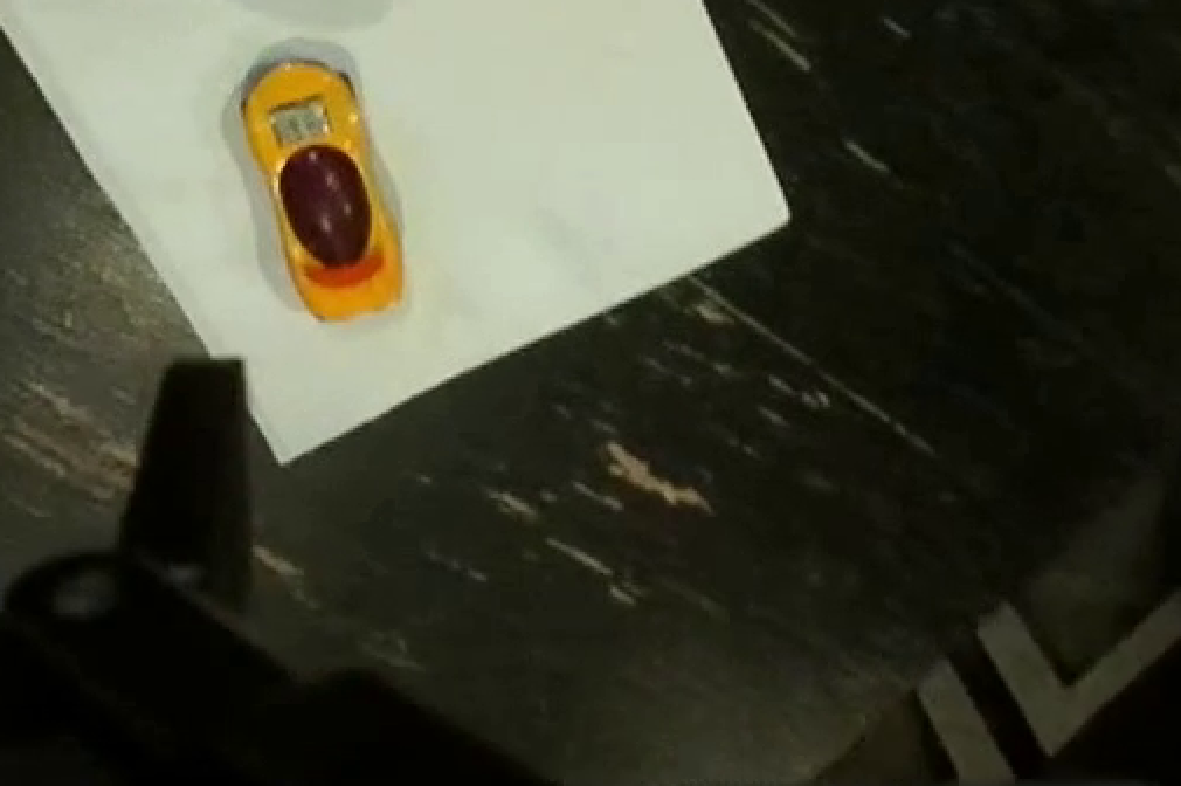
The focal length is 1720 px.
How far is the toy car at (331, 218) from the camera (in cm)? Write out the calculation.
Actual size ≈ 7.2 cm
Edge pixels: (286, 62), (359, 316)
Size in pixels = √((359 − 286)² + (316 − 62)²) = 264 px
Distance from the camera = focal length × actual size / size in pixels = 1720 × 7.2 / 264 = 46.9 cm
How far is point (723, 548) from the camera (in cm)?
53.3
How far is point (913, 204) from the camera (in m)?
0.485
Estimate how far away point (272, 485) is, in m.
0.510
